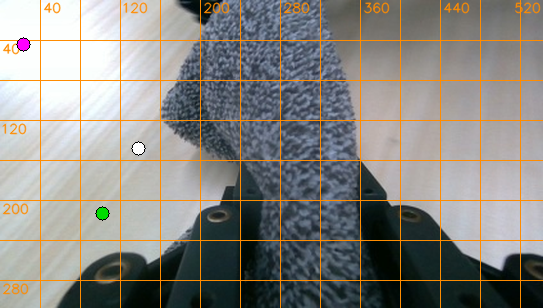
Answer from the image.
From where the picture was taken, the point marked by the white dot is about 5.8 inches away.
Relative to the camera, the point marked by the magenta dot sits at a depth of 7.1 inches.
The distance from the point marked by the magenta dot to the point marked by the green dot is 5.4 inches.
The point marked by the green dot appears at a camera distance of 5.2 inches.
